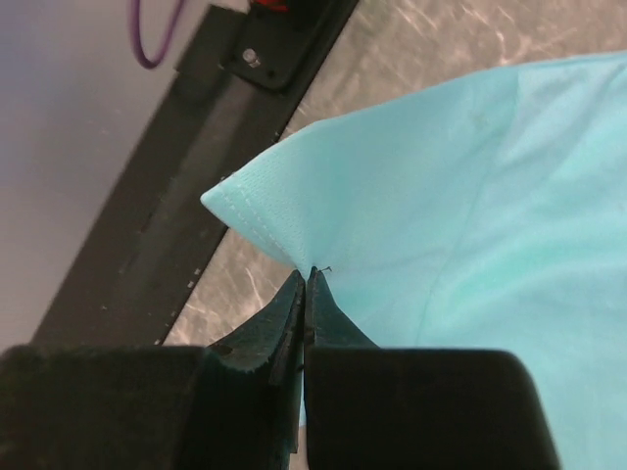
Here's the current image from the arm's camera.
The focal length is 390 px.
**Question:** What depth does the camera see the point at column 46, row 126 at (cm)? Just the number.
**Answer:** 37.1

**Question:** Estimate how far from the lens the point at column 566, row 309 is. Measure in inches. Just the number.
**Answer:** 8.2

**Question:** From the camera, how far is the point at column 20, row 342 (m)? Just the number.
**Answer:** 0.345

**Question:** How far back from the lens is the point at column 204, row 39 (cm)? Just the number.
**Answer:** 32.9

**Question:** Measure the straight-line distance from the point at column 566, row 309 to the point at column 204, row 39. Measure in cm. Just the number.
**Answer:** 33.6

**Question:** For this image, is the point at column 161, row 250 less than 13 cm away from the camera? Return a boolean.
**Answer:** false

